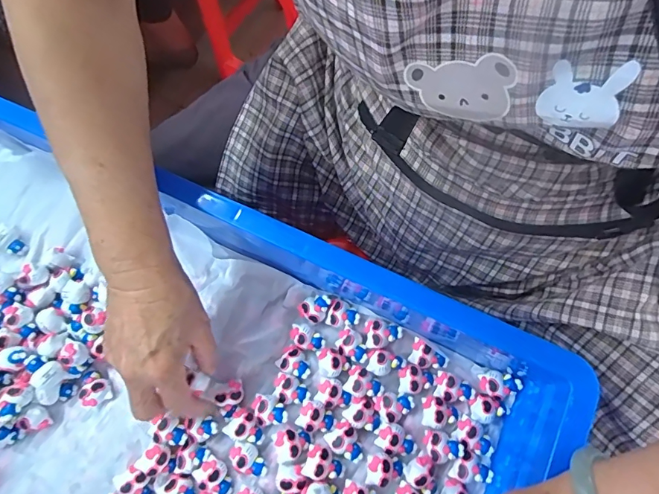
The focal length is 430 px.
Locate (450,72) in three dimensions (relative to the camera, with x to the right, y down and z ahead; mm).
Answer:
(55, -79, 192)

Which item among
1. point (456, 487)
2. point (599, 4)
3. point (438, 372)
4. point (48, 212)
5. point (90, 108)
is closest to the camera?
point (599, 4)

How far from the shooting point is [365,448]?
15.02 inches

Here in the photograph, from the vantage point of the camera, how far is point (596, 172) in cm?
26.9

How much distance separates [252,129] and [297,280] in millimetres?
169

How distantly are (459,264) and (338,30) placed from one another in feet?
0.83

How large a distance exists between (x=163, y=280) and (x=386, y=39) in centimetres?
24.0

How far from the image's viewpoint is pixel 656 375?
1.035ft

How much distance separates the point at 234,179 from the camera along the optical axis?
48.9cm

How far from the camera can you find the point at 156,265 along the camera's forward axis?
0.33 m

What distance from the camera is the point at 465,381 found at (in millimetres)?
390

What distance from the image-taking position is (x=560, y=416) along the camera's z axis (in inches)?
11.39

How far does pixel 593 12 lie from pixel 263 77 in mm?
341

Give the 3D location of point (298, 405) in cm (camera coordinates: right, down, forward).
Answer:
(-2.7, 14.5, 39.8)

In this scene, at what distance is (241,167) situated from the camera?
47.4 cm

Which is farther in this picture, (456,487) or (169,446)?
(169,446)

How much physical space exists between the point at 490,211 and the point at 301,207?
0.23 meters

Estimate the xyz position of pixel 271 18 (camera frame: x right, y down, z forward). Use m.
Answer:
(-0.160, -0.642, 1.224)

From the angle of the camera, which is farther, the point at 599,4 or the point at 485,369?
the point at 485,369

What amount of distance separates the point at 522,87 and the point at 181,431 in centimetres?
38.6

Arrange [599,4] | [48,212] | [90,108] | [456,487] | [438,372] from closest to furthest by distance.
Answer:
[599,4], [90,108], [456,487], [438,372], [48,212]

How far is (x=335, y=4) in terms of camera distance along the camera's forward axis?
0.19m

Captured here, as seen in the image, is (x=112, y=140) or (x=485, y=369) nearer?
(x=112, y=140)
